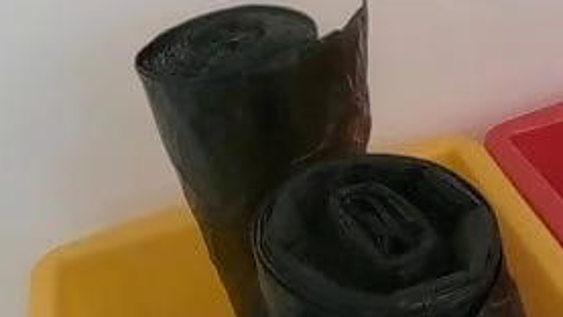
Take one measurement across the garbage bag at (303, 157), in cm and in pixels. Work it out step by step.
Physical size ~ 5.4 cm
Edge pixels: (187, 199), (367, 135)
Size in pixels = sqrt((367 - 187)**2 + (199 - 135)**2) = 191 px
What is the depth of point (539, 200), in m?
0.306
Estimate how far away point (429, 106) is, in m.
0.352
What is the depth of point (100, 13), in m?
0.293
